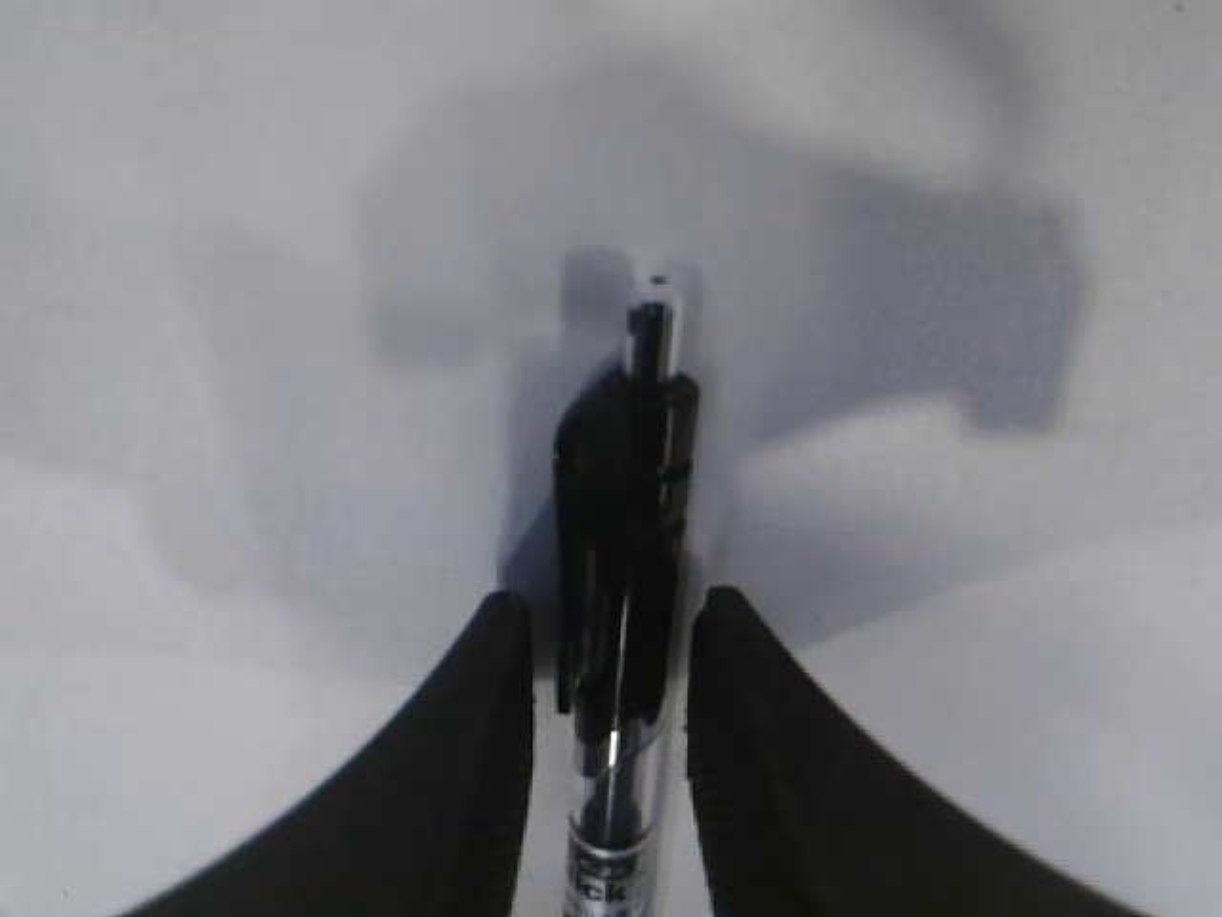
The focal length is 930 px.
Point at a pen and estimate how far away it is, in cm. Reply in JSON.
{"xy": [625, 434], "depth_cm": 10.0}
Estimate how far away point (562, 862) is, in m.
0.141
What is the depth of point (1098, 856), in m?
0.142
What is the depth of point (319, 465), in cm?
11.1
